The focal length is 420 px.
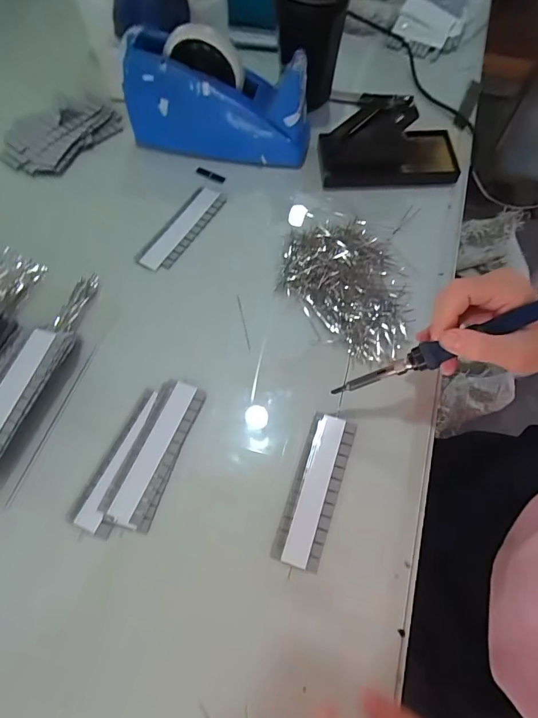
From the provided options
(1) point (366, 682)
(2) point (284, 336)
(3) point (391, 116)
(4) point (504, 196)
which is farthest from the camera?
(4) point (504, 196)

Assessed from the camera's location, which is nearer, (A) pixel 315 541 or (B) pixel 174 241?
(A) pixel 315 541

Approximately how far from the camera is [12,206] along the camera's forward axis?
0.491 m

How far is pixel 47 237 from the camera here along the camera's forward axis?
0.473 meters

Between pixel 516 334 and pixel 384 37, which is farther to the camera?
pixel 384 37

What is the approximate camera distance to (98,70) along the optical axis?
0.556 metres

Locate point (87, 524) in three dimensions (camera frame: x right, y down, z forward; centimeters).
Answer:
(-14.8, 13.4, 34.4)

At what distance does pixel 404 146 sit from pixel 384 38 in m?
0.234

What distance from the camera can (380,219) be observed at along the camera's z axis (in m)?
0.488

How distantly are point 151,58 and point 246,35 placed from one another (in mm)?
240

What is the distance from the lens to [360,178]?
1.660 ft

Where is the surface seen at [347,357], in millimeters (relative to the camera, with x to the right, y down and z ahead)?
(77, -1, 417)

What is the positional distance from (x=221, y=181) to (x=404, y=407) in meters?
0.331

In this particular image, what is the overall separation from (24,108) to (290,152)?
35.1cm

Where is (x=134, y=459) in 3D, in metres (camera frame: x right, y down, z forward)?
(-0.117, 0.087, 0.368)

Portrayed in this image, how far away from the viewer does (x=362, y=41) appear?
0.619m

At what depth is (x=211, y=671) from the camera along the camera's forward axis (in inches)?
12.15

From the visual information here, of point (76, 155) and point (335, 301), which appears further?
point (76, 155)

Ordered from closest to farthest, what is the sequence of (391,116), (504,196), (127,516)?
(127,516), (391,116), (504,196)

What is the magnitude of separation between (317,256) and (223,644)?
364 millimetres

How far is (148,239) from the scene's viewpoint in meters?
0.476

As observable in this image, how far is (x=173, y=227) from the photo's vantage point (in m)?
0.478

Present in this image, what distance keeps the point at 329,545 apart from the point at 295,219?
336mm
